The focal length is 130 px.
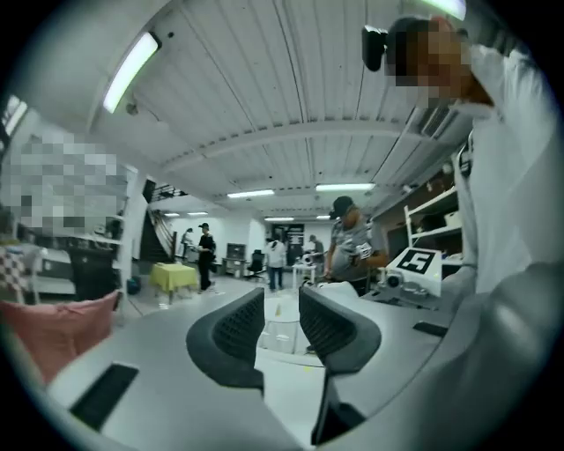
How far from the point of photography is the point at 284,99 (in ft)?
4.41

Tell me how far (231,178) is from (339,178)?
9.324ft

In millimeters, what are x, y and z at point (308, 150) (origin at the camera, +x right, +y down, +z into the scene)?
(513, -1315, 2256)

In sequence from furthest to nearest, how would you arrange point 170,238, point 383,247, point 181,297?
point 170,238
point 181,297
point 383,247

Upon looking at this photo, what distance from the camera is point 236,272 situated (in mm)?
4910

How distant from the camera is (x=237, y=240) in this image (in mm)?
5208

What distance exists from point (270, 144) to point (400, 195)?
411.5 cm

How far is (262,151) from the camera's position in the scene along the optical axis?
7.751 feet

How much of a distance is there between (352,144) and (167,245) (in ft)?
23.60

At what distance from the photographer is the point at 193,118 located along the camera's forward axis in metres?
1.52

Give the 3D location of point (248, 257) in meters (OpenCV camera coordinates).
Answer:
(-1.303, 1.429, 5.152)

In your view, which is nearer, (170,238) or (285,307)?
(285,307)

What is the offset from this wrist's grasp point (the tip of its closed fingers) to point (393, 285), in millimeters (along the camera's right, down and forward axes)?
(157, 41, 41)

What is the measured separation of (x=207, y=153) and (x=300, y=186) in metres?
2.52

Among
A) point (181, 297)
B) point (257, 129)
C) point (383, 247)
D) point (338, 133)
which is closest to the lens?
point (383, 247)

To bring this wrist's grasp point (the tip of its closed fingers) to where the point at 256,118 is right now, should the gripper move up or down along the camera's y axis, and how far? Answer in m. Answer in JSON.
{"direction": "up", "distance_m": 1.558}

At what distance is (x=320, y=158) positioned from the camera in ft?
8.20

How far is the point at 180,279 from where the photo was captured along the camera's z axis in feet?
6.90

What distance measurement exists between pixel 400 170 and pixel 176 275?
17.291ft

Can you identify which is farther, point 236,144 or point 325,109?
point 236,144

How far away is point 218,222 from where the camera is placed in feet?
17.53

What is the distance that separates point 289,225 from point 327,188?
306.5cm

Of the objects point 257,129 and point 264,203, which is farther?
point 264,203

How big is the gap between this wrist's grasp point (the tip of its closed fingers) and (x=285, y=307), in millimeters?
1240

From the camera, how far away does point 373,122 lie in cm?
141.1

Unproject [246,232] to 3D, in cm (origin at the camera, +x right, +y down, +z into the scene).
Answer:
(-135.9, 43.9, 516.8)

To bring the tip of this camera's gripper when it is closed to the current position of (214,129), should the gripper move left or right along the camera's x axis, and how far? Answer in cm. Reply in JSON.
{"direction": "left", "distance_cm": 109.1}
